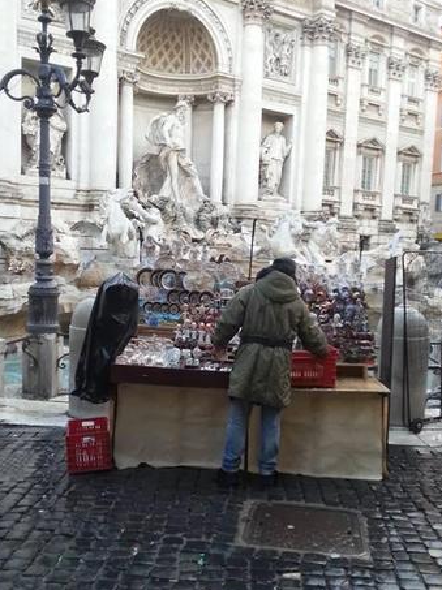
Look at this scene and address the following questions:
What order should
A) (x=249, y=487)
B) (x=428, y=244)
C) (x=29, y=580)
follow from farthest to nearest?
(x=428, y=244) > (x=249, y=487) > (x=29, y=580)

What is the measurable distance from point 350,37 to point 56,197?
631 inches

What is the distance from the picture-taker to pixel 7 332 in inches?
621

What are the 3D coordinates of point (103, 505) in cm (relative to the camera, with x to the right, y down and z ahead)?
(-82, 147, 423)

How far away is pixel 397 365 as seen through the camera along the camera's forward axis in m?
6.22

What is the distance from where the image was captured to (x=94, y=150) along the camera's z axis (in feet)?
66.8

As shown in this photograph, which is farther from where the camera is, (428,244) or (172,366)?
(428,244)

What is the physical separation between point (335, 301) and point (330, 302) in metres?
0.06

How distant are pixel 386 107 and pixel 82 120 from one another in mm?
15664

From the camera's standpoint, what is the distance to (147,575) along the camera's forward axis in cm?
331

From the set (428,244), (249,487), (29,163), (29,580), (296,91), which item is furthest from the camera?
(428,244)

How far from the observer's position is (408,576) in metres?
3.36

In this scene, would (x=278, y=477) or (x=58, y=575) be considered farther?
(x=278, y=477)

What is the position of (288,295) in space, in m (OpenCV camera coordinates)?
(0.51, 0.00, 4.60)

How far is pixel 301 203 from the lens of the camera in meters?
25.8

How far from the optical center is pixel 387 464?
5.25 m

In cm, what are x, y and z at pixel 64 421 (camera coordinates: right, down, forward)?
(-162, 131, 633)

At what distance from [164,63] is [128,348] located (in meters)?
20.4

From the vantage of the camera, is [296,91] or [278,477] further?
[296,91]

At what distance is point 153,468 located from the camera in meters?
5.07

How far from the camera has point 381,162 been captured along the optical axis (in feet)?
97.1

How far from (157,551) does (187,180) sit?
1934 centimetres

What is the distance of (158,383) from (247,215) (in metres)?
18.9
